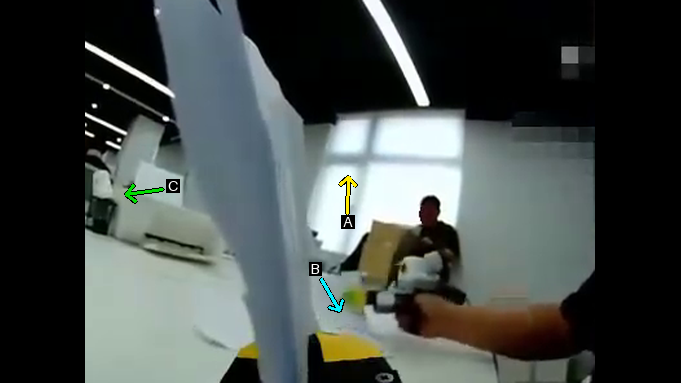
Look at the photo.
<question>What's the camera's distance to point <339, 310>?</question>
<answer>0.47 m.</answer>
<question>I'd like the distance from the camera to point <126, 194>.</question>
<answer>0.56 m.</answer>
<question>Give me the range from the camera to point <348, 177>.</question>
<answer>3.19 m.</answer>
